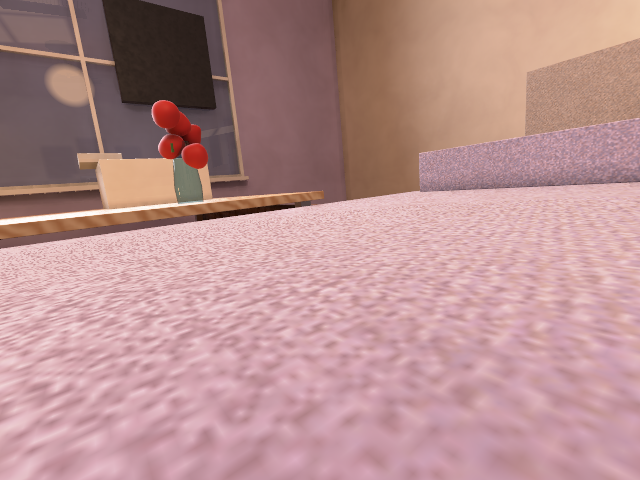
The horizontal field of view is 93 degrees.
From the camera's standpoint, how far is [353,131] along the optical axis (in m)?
3.286

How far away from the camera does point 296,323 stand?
0.306 feet

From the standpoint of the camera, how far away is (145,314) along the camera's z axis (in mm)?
112

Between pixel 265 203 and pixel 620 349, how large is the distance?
0.973 m

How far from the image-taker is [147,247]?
0.274m

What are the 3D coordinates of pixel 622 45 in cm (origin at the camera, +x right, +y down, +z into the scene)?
(118.3, -76.1, 118.8)

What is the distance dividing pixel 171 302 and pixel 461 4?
294.7 cm

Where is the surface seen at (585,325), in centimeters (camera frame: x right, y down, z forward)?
(6.7, 2.2, 7.7)

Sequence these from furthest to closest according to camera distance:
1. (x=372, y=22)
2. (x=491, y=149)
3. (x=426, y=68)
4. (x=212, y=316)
(x=372, y=22)
(x=426, y=68)
(x=491, y=149)
(x=212, y=316)

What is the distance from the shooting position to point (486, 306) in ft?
0.305

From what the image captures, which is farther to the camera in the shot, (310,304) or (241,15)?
(241,15)

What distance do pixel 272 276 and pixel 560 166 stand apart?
64.7 centimetres

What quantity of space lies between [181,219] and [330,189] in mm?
1604

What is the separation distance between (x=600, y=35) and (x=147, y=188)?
2567mm

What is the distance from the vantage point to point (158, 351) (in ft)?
0.275

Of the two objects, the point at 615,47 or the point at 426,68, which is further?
the point at 426,68

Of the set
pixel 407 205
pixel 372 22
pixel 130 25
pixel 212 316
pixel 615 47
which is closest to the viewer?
pixel 212 316

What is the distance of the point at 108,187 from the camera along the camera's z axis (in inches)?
53.70

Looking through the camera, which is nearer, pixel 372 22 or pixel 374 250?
pixel 374 250

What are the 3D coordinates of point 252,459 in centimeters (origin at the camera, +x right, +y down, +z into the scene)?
(-1.1, 3.4, 4.7)

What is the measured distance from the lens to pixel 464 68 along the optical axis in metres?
2.287

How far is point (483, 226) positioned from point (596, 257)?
98mm

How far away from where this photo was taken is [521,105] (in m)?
2.046
